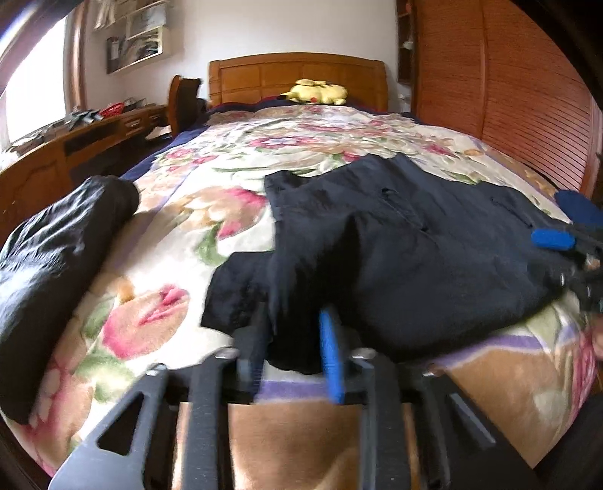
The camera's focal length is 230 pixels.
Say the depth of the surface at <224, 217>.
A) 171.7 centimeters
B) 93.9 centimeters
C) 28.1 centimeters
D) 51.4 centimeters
C)
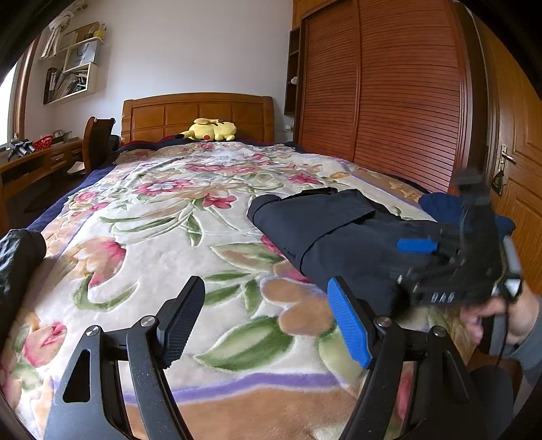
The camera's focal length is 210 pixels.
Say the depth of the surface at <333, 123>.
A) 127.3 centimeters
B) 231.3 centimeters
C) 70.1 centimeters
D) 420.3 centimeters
A)
